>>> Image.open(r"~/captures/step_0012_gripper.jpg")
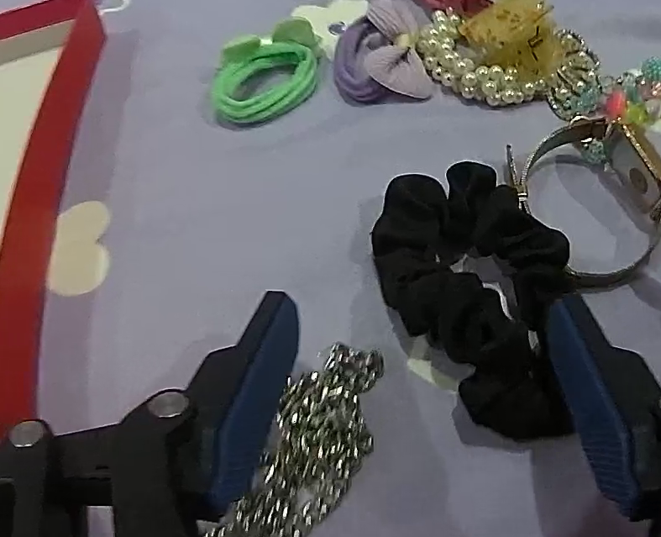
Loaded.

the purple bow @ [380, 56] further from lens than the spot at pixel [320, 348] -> Yes.
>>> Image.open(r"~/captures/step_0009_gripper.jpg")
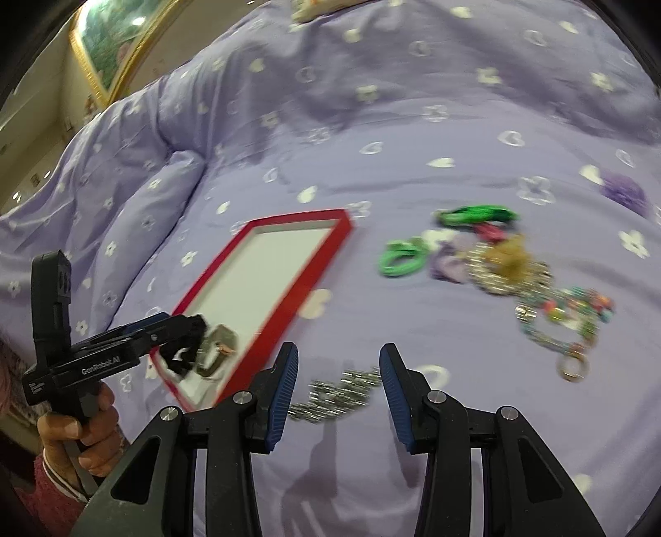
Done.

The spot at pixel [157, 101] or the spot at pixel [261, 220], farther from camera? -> The spot at pixel [157, 101].
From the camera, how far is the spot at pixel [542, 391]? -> 11.8 cm.
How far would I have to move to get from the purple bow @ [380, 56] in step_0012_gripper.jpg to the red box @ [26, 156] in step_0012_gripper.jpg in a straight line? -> 13.9 cm.
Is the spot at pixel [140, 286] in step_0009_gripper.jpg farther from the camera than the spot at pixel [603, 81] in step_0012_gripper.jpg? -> Yes.
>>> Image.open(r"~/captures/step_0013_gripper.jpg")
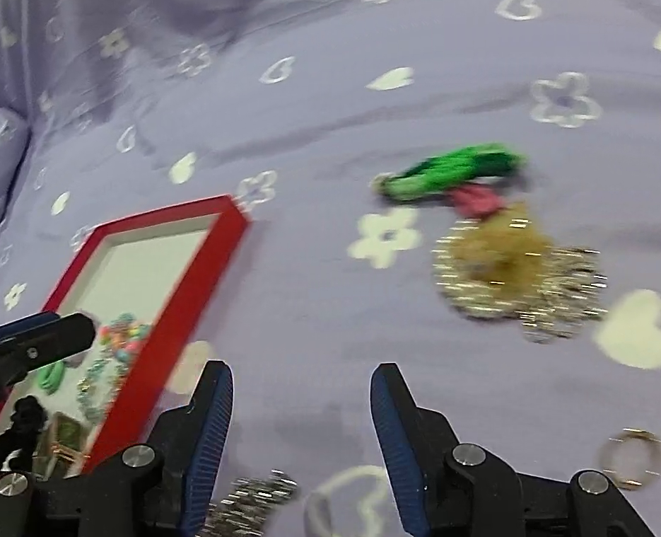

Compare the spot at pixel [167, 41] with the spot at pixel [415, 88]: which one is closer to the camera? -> The spot at pixel [415, 88].
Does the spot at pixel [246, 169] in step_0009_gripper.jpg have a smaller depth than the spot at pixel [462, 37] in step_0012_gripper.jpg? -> No.
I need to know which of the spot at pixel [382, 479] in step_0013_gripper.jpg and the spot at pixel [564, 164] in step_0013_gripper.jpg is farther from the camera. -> The spot at pixel [564, 164] in step_0013_gripper.jpg.
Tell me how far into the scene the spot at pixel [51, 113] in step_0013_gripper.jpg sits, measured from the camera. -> 61.2 cm.
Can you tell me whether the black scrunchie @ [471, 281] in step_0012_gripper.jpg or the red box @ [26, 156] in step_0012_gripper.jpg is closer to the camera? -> The black scrunchie.
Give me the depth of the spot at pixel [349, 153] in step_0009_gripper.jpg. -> 42.3 cm.
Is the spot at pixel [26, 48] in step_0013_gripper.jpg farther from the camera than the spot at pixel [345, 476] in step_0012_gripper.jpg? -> Yes.
